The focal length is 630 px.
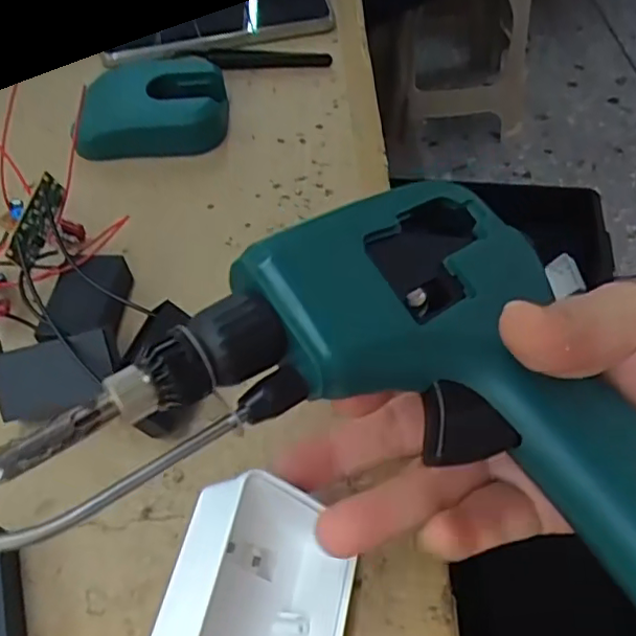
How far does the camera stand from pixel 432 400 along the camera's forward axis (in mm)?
181

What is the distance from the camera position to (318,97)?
0.402 meters

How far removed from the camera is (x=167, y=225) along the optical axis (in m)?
0.336

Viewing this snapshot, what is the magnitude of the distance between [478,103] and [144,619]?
5.019 feet

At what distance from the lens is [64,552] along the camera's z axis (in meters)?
0.238

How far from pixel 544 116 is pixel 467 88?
27.8 centimetres

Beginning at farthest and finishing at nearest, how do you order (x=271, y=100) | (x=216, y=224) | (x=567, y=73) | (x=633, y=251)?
(x=567, y=73) > (x=633, y=251) > (x=271, y=100) > (x=216, y=224)

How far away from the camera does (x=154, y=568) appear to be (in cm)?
23.1

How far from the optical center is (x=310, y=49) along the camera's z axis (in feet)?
1.426

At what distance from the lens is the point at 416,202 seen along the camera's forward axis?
0.646 ft

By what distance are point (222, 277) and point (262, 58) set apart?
7.78 inches

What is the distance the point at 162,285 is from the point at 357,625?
0.591ft

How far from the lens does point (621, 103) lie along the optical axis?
1698mm

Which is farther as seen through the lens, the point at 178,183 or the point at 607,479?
the point at 178,183

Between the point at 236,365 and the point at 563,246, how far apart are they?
1.425 m

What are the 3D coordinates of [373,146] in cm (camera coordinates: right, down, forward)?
(3.3, -10.1, 37.3)

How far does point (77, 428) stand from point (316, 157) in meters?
0.254

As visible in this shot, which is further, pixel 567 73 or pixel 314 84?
pixel 567 73

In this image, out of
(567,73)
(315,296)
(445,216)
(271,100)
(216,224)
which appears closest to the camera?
(315,296)

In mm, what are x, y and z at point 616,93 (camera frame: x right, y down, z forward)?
(812, -610, 1721)

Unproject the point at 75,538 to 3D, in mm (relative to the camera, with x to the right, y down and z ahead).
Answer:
(-92, 84, 241)

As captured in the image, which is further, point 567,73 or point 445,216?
point 567,73

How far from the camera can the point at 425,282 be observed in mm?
190
